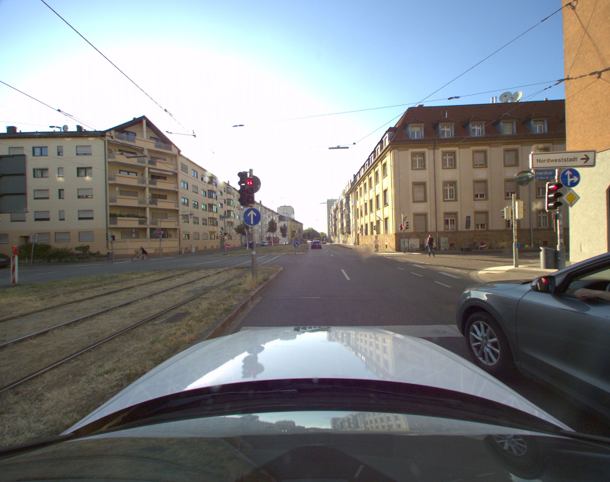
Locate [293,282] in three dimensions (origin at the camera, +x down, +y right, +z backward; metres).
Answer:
(1.51, -0.56, -8.18)

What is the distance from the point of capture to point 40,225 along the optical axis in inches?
1164

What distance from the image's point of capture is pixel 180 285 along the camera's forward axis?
7.83 m

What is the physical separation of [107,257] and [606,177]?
39072 millimetres

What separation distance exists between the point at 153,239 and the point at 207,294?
3127 centimetres

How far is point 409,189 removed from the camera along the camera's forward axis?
24.9m

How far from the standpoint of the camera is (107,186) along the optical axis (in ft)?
95.9

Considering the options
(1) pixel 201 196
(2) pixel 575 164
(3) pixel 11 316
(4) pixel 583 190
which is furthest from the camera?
(1) pixel 201 196

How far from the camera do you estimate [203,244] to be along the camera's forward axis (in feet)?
143

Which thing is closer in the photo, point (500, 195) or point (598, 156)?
point (598, 156)

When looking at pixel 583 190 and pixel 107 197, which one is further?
pixel 107 197

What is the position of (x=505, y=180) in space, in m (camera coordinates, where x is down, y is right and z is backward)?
(-6.32, 21.20, -24.67)

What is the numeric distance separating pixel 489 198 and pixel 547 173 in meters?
21.4

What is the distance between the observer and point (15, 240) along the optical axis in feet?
96.9

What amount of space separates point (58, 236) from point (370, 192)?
42526 millimetres

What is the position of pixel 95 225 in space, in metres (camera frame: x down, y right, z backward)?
(-1.78, -27.73, -29.61)

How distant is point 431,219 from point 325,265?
17202mm

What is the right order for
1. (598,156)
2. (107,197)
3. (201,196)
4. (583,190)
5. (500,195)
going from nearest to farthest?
1. (598,156)
2. (583,190)
3. (500,195)
4. (107,197)
5. (201,196)

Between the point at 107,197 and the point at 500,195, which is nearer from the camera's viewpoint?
the point at 500,195

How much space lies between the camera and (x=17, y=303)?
18.9 ft

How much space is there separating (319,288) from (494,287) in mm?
4931

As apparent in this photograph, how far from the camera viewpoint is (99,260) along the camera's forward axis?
2616 cm

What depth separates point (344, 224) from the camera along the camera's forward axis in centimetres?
5554
